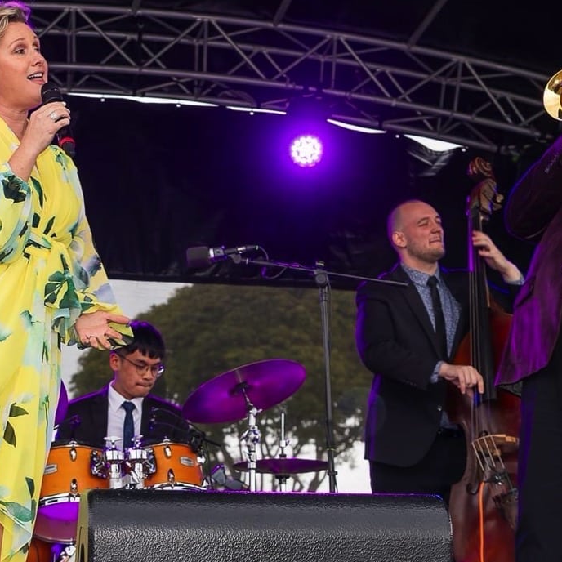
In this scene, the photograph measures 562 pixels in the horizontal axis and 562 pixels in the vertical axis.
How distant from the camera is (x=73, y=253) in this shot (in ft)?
10.5

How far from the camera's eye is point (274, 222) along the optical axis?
6.76 meters

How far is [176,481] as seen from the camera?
490cm

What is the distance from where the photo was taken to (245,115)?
6.87m

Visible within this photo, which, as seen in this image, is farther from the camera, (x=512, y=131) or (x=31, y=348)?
(x=512, y=131)

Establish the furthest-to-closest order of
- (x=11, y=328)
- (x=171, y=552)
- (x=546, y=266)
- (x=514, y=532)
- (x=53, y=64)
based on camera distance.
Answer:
(x=53, y=64) → (x=514, y=532) → (x=546, y=266) → (x=11, y=328) → (x=171, y=552)

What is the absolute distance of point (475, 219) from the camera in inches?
191

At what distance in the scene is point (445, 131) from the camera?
22.1 feet

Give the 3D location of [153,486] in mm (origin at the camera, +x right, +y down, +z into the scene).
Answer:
(-522, 844, 4811)

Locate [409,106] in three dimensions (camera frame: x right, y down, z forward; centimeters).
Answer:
(70, -94, 644)

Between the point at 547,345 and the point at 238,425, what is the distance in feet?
18.1

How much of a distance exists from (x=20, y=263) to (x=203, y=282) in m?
3.85

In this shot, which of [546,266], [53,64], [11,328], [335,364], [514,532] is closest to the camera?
[11,328]

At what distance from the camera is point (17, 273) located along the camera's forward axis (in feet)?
9.60

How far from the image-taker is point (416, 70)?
6.60 m

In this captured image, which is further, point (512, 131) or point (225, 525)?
point (512, 131)

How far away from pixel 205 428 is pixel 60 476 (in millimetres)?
3193

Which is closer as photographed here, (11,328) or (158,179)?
(11,328)

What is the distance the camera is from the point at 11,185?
2.85m

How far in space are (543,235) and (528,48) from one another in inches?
112

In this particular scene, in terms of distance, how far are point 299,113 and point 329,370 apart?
190 centimetres

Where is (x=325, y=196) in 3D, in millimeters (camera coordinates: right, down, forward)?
(257, -490, 6858)

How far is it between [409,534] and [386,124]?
182 inches
